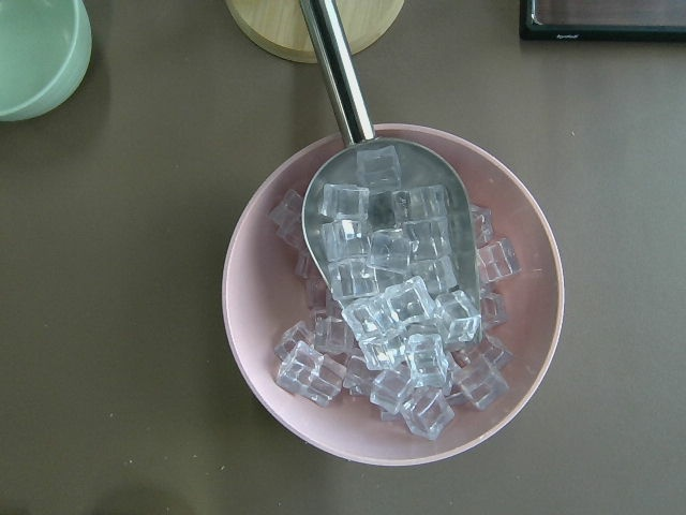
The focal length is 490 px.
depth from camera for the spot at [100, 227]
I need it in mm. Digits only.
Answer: 406
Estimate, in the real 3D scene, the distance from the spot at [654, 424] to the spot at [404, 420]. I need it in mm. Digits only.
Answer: 215
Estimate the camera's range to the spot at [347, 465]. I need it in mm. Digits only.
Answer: 396
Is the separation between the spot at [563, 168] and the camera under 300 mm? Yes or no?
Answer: No
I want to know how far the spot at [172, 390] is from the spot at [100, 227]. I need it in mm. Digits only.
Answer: 145
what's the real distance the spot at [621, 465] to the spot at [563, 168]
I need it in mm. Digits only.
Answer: 238
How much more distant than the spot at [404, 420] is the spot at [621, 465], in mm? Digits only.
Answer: 62
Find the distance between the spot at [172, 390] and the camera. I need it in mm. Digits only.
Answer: 402
